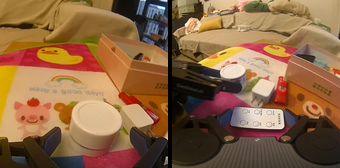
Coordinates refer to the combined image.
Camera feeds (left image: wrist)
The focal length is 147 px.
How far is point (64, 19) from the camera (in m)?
0.602
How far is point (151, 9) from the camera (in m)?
2.590
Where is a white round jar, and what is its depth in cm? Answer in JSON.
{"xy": [96, 121], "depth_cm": 14.3}
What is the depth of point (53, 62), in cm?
31.8
